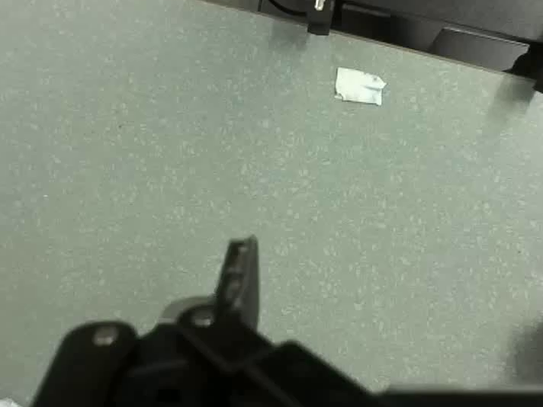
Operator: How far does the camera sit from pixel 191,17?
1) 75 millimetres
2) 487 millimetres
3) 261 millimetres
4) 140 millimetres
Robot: 2)
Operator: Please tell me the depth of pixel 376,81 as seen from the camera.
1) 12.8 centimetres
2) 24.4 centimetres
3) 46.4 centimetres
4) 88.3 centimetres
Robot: 3)
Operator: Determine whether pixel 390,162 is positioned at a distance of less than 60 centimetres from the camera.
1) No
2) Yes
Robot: 2)
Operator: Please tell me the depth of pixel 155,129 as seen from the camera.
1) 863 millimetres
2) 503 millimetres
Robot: 2)
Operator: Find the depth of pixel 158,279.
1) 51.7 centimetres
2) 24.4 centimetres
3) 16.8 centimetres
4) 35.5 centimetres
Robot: 1)
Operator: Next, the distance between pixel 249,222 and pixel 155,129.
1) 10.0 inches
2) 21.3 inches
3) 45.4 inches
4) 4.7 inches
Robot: 4)
